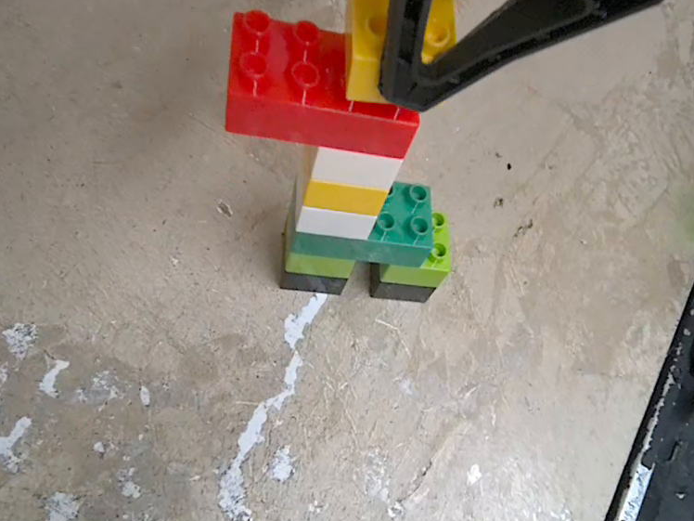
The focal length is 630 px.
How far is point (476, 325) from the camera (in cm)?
34.6
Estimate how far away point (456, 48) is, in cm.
17.7
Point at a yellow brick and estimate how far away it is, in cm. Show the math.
Position in the image: (346, 198)
Edge pixels: (304, 193), (383, 202)
Size in the image = sqrt((383 - 304)^2 + (202 - 193)^2) = 80 px
True size ≈ 3.1 cm
Depth = focal length * true size / size in the image = 630 * 3.1 / 80 = 24.4 cm
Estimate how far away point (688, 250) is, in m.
0.411
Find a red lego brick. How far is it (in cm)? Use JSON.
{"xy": [284, 85], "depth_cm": 19.8}
